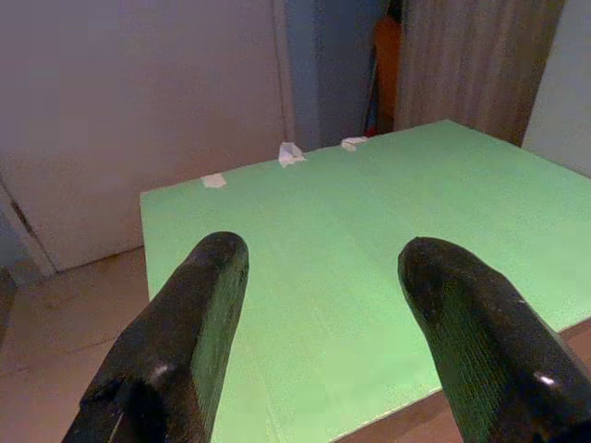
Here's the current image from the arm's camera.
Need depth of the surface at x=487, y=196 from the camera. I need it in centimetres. The depth is 52.2 cm.
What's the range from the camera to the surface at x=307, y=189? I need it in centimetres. The depth is 56.4 cm.
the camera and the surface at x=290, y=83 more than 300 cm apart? no
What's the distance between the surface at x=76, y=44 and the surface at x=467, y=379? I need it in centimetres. That's roughly 108.3 cm.
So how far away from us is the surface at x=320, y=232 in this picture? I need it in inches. That's 18.7 in.
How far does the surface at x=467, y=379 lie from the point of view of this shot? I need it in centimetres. The depth is 7.1 cm.
